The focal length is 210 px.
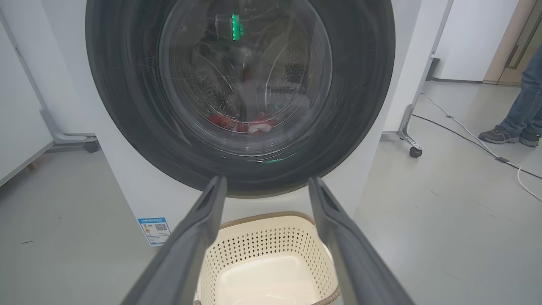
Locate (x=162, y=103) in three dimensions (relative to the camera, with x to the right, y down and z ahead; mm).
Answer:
(-183, -78, 346)

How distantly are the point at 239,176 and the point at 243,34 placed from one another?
253mm

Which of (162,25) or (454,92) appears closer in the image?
(162,25)

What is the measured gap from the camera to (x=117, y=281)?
47.4 centimetres

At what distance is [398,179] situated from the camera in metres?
0.848

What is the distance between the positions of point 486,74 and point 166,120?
148.94 inches

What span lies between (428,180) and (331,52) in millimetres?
815

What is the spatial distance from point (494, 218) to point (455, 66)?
272.4 cm

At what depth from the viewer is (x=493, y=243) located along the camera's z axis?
1.936ft

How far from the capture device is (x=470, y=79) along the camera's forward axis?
2565mm

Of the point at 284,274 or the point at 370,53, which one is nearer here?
the point at 370,53

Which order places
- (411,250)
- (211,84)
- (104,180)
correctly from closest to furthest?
1. (211,84)
2. (411,250)
3. (104,180)

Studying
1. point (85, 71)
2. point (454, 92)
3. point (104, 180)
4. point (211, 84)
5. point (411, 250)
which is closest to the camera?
point (85, 71)

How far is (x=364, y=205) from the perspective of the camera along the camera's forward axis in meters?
0.718

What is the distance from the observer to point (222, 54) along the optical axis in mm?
367

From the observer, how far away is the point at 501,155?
3.411 feet

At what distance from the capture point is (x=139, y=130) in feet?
1.089

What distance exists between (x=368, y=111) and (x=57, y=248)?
0.846 m

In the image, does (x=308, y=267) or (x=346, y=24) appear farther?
(x=308, y=267)

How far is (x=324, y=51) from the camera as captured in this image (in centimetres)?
34.2

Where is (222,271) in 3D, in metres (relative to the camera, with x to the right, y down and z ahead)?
(-0.114, 0.288, 0.484)

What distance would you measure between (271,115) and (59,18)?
1.190 ft

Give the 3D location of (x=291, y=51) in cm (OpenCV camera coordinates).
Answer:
(3.6, -17.3, 36.3)
